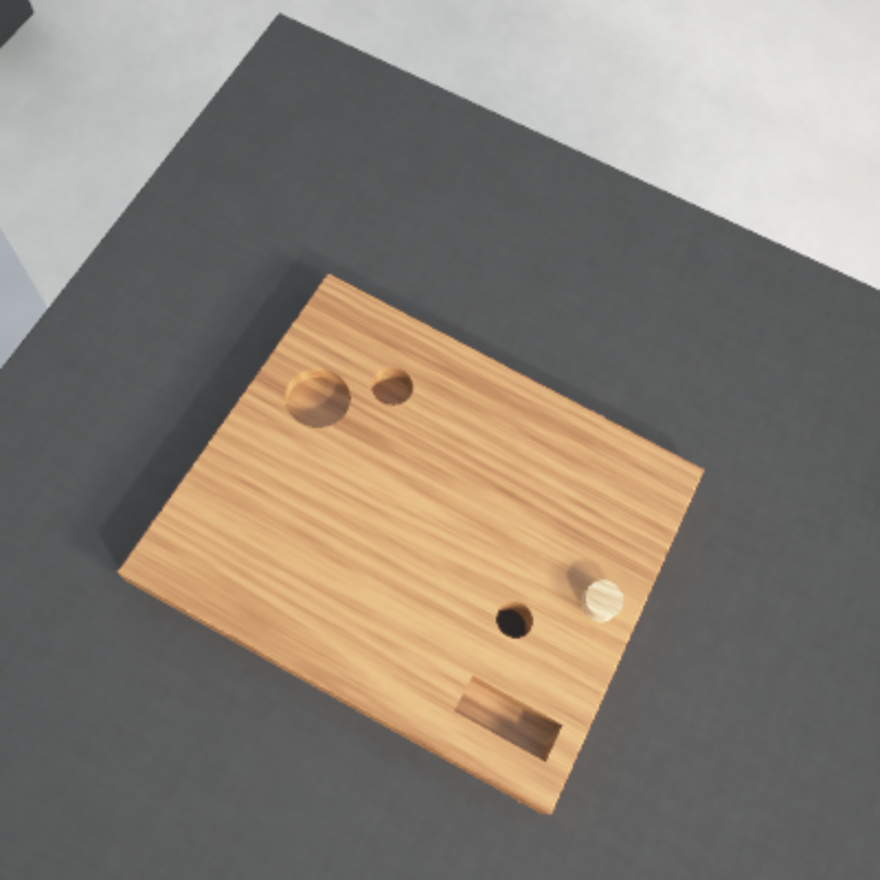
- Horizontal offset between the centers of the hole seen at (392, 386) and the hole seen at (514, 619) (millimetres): 103
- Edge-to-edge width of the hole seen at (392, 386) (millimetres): 17
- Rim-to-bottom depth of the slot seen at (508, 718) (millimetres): 11
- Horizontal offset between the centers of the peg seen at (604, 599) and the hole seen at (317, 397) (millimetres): 132
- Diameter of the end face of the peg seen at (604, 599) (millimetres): 14
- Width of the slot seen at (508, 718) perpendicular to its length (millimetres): 14
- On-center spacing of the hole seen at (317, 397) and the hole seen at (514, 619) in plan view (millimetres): 113
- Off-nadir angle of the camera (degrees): 25
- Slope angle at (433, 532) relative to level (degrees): 0
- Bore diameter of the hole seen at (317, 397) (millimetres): 25
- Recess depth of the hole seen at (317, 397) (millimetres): 7
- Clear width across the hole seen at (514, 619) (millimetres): 14
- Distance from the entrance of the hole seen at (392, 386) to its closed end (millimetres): 10
